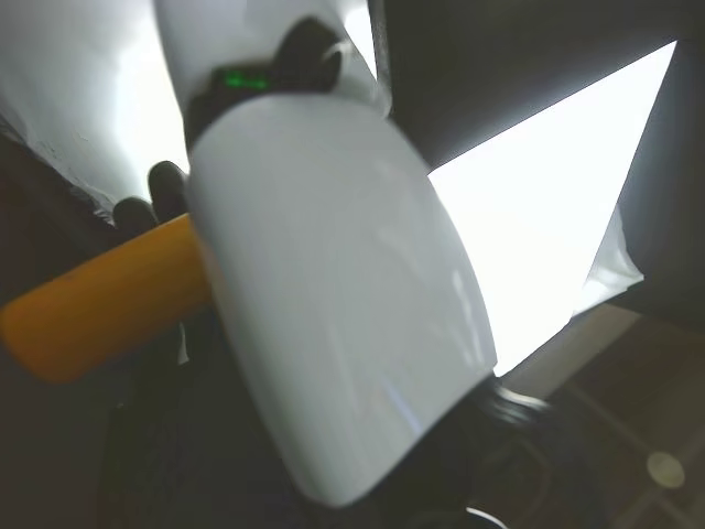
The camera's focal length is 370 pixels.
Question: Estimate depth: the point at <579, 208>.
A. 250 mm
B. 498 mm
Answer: B.

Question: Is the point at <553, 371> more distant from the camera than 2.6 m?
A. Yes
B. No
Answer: B.

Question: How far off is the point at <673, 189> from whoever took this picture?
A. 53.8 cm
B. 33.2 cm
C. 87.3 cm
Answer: A.

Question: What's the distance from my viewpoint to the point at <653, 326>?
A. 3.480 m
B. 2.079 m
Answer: B.

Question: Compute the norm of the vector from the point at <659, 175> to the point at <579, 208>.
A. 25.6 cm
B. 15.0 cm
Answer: B.

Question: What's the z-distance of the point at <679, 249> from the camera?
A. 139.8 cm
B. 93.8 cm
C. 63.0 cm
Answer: C.

